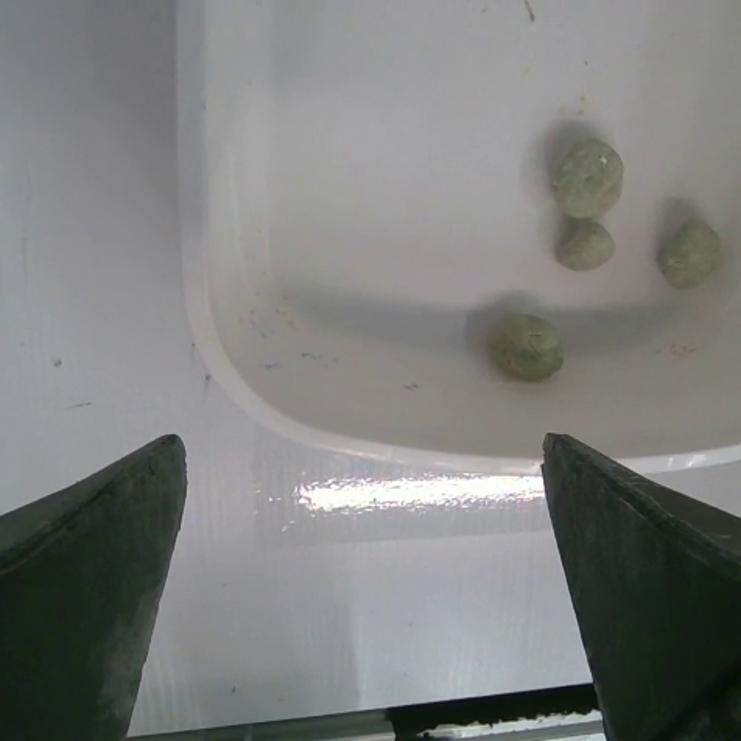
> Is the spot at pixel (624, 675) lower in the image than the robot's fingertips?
Yes.
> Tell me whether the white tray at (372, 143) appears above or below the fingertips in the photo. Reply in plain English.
In the photo, the white tray at (372, 143) is above the fingertips.
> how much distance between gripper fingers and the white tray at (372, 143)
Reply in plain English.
Distance is 17.0 centimetres.
